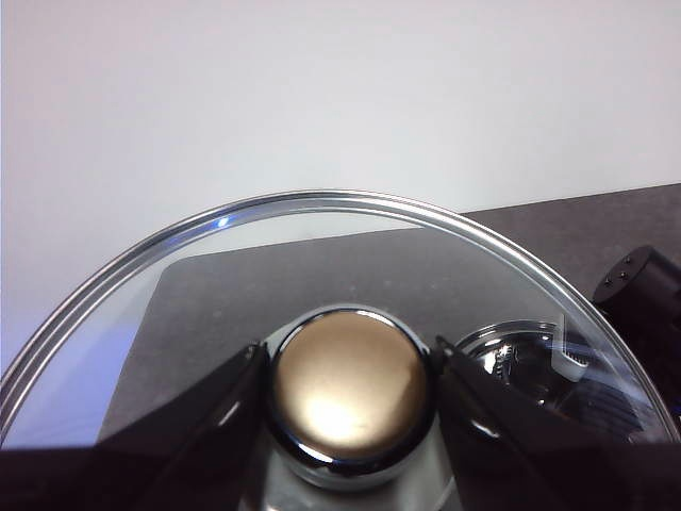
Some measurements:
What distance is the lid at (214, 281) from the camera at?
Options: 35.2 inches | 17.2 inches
35.2 inches
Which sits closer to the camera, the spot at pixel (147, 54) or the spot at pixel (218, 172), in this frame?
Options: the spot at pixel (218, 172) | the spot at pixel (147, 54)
the spot at pixel (147, 54)
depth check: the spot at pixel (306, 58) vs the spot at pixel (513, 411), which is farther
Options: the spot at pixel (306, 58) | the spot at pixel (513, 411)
the spot at pixel (306, 58)
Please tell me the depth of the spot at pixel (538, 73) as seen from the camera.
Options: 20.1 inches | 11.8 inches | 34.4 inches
34.4 inches
